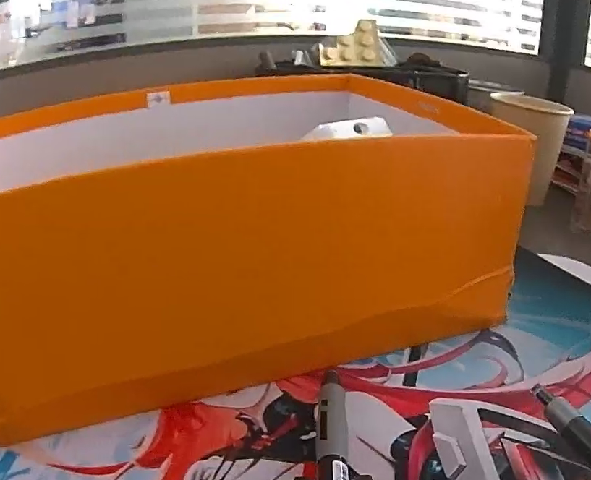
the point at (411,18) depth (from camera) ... 57 cm
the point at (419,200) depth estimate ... 22 cm
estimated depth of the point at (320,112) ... 40 cm
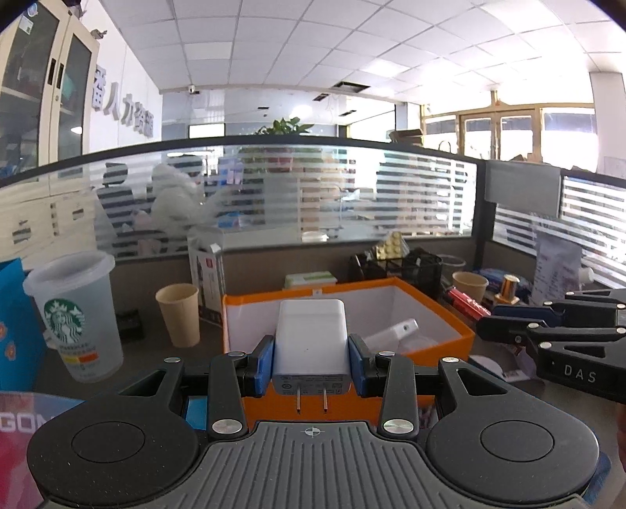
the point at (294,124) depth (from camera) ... 143 cm
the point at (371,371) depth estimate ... 10 cm
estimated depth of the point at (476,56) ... 236 cm
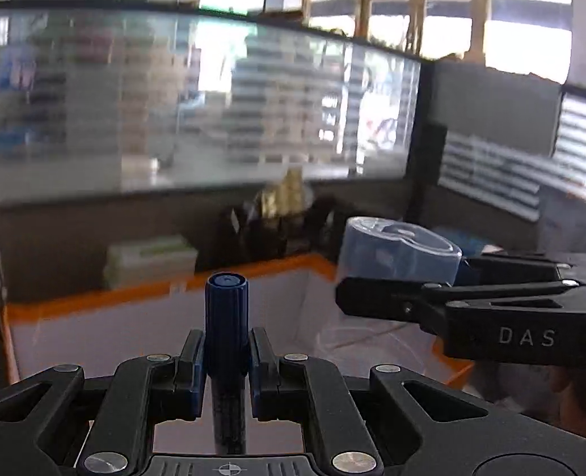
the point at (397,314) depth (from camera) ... 18 cm
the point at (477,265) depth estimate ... 22 cm
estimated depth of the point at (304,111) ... 56 cm
